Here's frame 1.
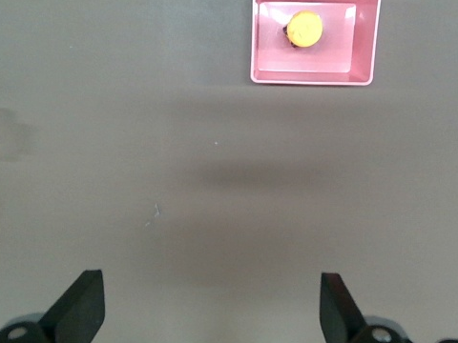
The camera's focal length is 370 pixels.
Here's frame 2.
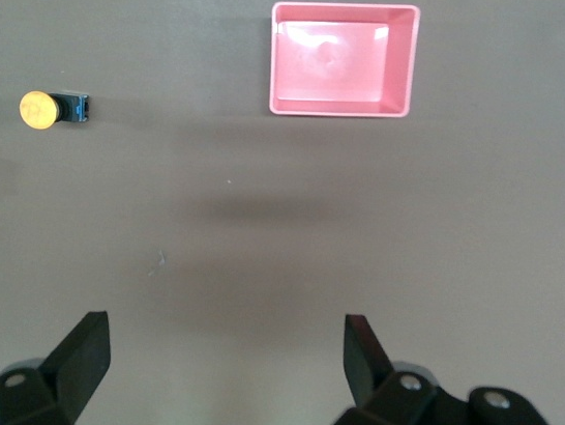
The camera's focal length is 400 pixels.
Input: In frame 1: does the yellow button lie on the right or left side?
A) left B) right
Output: B
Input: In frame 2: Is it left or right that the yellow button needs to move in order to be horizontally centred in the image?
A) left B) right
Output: B
